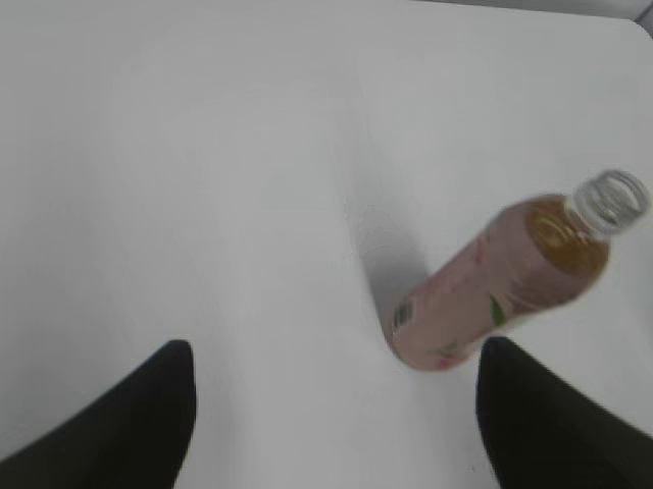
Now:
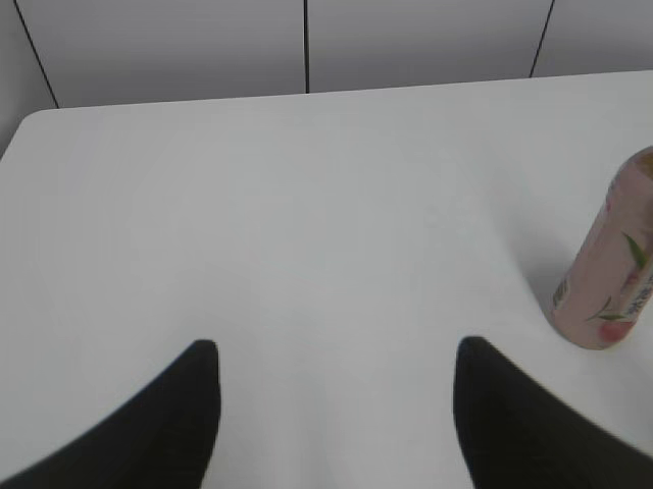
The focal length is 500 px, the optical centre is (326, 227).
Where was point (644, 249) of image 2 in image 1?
[507, 315]
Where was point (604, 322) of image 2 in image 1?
[443, 359]
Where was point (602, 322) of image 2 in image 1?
[442, 359]
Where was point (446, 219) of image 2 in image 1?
[289, 191]
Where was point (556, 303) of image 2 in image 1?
[397, 324]
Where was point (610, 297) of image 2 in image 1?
[457, 343]
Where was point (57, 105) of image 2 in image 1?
out of view
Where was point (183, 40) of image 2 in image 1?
out of view
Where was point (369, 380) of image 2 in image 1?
hidden
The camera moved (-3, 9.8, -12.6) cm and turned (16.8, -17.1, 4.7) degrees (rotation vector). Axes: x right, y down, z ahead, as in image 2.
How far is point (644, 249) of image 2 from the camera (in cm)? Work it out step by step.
Match in image 1: (507, 315)
Lens distortion: small
With the camera's turn undone = (507, 315) rotated by (-16.8, 17.1, -4.7) degrees = (755, 487)
Shift in y = 487 - 249 = 238 px
Pixels from centre = 487 - 227 = 260 px
Depth = (focal length · move down - pixels from centre · move ahead) / shift = (500 · 9.8 - 260 · (-12.6)) / 238 = (4900 - (-3276)) / 238 = 8176 / 238 = 34.4 cm
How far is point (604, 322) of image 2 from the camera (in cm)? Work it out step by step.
Match in image 1: (443, 359)
Lens distortion: small
With the camera's turn undone = (443, 359) rotated by (-16.8, 17.1, -4.7) degrees = (672, 549)
Shift in y = 549 - 322 = 227 px
Pixels from centre = 549 - 227 = 322 px
Depth = (focal length · move down - pixels from centre · move ahead) / shift = (500 · 9.8 - 322 · (-12.6)) / 227 = (4900 - (-4057.2)) / 227 = 8957.2 / 227 = 39.5 cm
